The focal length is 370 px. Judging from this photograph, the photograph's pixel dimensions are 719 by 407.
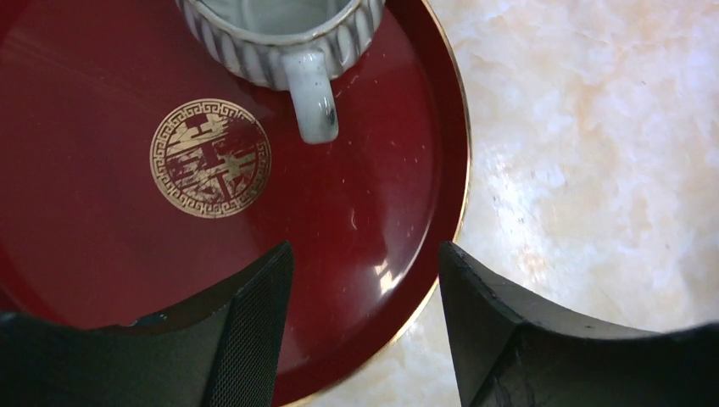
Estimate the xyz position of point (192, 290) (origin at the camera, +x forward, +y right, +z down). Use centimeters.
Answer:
(22.2, -10.5, 5.3)

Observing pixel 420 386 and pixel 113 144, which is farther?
pixel 420 386

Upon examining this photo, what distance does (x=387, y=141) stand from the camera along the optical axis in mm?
226

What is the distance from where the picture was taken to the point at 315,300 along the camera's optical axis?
22.9 centimetres

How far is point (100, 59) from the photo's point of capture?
0.21 meters

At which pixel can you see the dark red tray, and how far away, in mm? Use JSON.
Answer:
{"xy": [102, 245], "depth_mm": 215}

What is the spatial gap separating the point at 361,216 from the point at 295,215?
4.1 cm

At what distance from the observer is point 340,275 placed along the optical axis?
0.752 feet

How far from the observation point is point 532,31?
237mm

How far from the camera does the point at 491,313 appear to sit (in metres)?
0.09

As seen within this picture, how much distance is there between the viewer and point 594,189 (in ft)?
0.82

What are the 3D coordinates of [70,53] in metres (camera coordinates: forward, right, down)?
(0.207, -0.168, -0.086)

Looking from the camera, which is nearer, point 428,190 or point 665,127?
point 428,190

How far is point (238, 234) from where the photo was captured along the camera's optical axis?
8.75 inches

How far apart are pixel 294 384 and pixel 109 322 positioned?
117mm

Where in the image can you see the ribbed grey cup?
(280, 34)

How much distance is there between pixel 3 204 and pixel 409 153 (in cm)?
23.8

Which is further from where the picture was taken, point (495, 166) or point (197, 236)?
point (495, 166)

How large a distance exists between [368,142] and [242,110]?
0.08m
